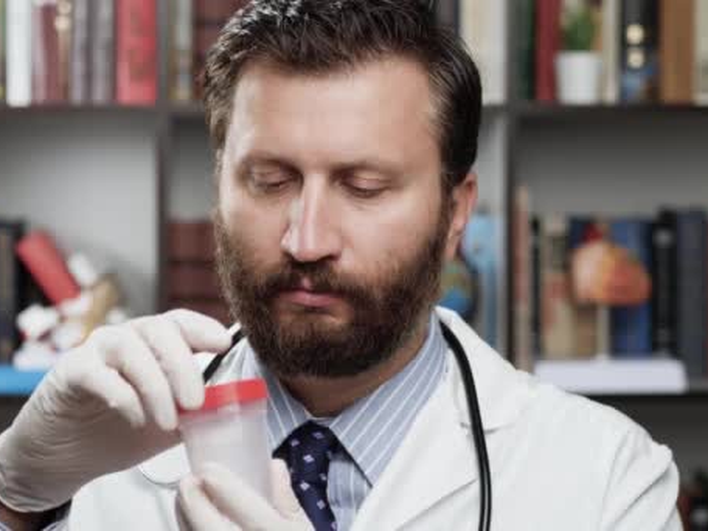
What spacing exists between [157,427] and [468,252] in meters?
1.35

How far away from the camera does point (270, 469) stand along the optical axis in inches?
43.1

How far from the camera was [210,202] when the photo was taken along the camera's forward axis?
2595mm

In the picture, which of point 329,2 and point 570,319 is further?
point 570,319

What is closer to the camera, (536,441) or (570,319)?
(536,441)

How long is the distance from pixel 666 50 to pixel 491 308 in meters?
0.57

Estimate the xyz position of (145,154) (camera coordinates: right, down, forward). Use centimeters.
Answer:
(-42, -22, 262)

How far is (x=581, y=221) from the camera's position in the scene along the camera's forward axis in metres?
2.47

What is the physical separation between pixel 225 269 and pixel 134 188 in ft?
4.30

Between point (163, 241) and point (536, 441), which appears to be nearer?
point (536, 441)

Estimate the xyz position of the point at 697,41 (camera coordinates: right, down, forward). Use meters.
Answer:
(0.63, -0.41, 2.42)

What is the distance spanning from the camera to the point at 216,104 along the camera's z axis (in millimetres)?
1432

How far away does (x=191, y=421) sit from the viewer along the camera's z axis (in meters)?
1.03

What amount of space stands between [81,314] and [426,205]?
1.15 m

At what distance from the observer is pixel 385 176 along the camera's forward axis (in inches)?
52.4

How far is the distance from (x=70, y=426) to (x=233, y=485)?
191 millimetres

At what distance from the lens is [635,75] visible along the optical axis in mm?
2416

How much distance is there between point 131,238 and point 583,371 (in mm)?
922

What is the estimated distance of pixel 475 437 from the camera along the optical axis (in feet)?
4.46

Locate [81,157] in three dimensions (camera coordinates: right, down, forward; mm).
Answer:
(-543, -215, 2611)

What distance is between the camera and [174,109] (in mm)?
2319
